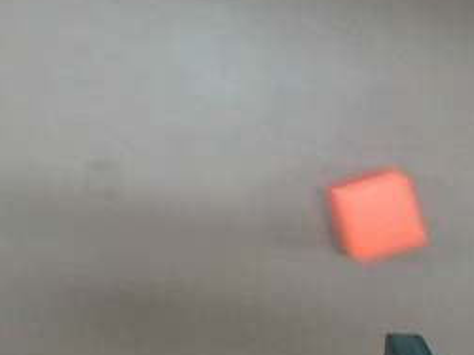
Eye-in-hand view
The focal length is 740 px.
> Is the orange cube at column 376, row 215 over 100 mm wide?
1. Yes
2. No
2
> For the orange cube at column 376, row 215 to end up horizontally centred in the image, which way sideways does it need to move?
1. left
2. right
1
